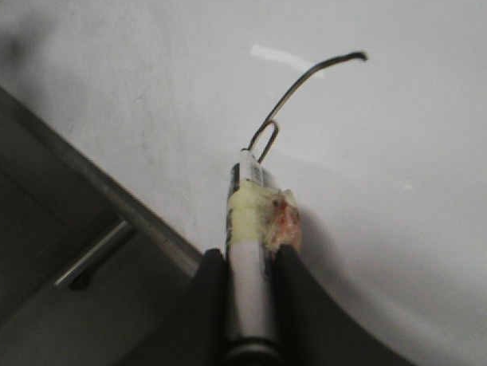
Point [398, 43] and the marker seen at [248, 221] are 4 inches apart.
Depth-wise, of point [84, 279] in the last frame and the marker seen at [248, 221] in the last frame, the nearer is the marker seen at [248, 221] in the last frame.
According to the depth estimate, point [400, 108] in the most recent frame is 6 inches from the camera.
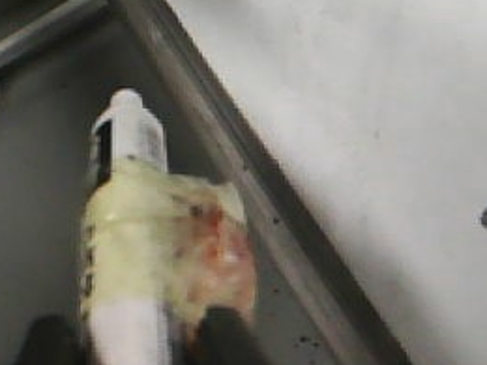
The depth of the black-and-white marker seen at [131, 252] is 5 inches.
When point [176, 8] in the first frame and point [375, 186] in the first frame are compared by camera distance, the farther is point [176, 8] in the first frame.
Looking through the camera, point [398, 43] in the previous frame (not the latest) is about 6 inches away.
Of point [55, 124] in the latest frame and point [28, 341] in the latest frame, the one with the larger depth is point [55, 124] in the latest frame.
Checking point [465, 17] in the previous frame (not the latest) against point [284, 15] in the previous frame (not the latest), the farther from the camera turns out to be point [284, 15] in the previous frame (not the latest).
